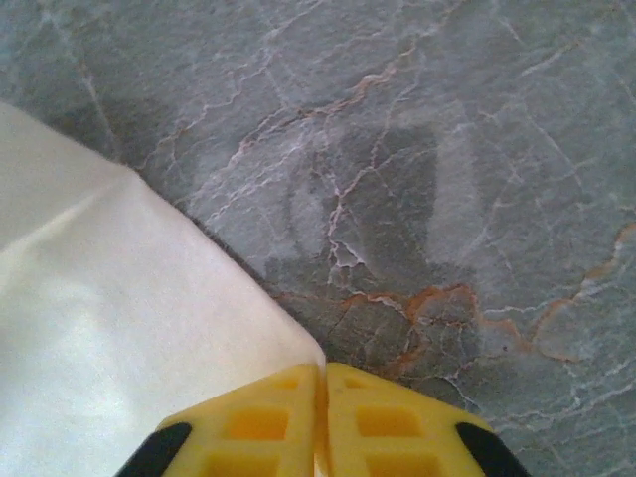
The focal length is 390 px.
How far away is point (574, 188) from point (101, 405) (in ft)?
0.42

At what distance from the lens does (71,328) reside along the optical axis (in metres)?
0.10

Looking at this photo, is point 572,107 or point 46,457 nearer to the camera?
point 572,107

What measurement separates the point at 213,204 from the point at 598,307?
0.09 metres

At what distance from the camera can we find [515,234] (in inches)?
3.36

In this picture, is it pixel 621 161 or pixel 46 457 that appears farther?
pixel 46 457

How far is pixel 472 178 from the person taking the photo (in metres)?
0.09

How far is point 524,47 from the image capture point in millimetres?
80

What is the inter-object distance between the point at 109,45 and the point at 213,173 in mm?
38

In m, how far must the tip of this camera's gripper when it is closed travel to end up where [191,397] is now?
0.04

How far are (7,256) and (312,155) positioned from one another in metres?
0.08

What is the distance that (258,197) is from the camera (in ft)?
0.30

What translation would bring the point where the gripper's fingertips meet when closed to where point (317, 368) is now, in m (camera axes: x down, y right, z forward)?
(-0.005, -0.001, -0.005)

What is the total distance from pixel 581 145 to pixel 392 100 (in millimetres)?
41

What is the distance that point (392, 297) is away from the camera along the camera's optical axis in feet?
0.30

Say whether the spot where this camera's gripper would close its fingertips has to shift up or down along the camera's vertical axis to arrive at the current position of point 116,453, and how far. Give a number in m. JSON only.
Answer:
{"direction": "down", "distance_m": 0.025}

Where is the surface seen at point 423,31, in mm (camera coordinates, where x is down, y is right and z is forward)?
(-43, 21, 81)

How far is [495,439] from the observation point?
6.0cm

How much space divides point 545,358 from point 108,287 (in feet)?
0.35

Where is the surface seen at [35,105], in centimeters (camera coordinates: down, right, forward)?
(-3.2, -7.0, 9.4)

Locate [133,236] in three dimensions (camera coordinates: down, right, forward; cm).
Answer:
(0.0, -4.6, 9.5)

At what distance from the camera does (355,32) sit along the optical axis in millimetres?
83

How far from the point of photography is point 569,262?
0.278 feet

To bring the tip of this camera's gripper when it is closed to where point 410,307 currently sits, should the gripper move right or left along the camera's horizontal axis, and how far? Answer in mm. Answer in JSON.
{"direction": "right", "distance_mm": 20}
